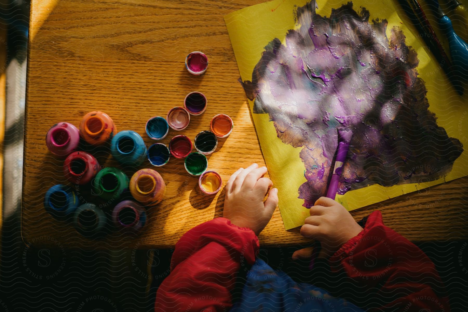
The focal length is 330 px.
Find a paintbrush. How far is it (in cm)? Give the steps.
Pixel: (339, 160)
Edges: (331, 197), (346, 128)
Span in the image = √((346 − 331)² + (197 − 128)²) = 71 px
Real span ≈ 9.7 cm
Depth = focal length × real span ÷ span in the image = 330 × 9.7 ÷ 71 = 45.1 cm
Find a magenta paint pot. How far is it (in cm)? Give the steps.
Pixel: (80, 167)
Edges: (63, 169), (98, 165)
Span in the image = √((98 − 63)² + (169 − 165)²) = 35 px
Real span ≈ 4.4 cm
Depth = focal length × real span ÷ span in the image = 330 × 4.4 ÷ 35 = 41.5 cm
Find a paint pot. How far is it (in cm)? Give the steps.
Pixel: (97, 128)
Edges: (79, 125), (116, 131)
Span in the image = √((116 − 79)² + (131 − 125)²) = 37 px
Real span ≈ 4.7 cm
Depth = focal length × real span ÷ span in the image = 330 × 4.7 ÷ 37 = 41.9 cm
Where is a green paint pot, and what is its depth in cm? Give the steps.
Pixel: (110, 183)
Edges: (92, 190), (128, 177)
Span in the image = √((128 − 92)² + (190 − 177)²) = 38 px
Real span ≈ 4.6 cm
Depth = focal length × real span ÷ span in the image = 330 × 4.6 ÷ 38 = 39.9 cm
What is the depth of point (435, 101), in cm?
46.1
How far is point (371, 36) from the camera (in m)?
0.478
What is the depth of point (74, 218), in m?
0.400
